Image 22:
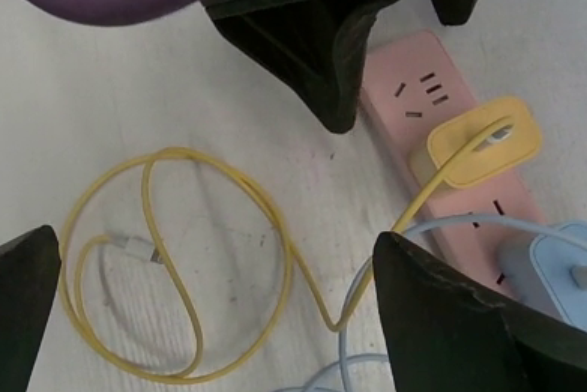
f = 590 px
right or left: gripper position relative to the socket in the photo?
left
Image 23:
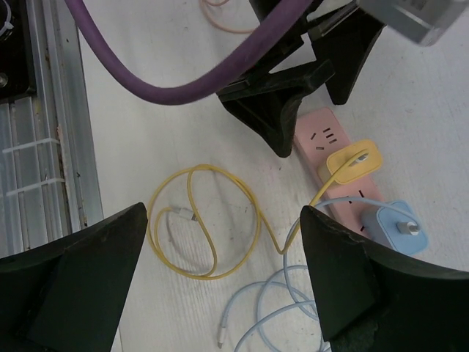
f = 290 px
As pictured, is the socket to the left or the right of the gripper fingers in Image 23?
right
